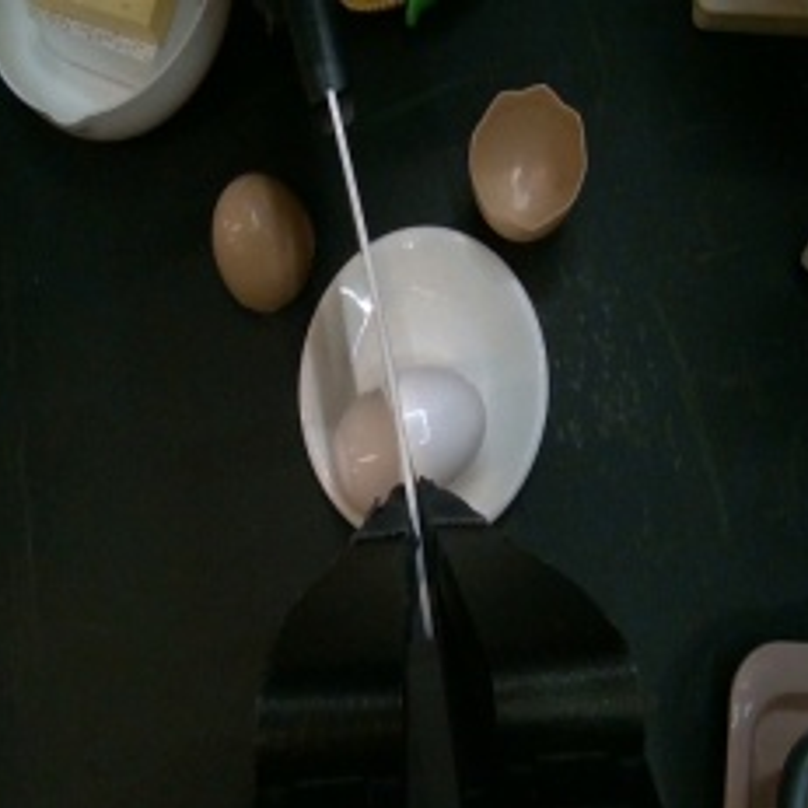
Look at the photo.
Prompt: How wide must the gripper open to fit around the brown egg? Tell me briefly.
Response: To fit around the brown egg, the fingers should spread 0.042 m.

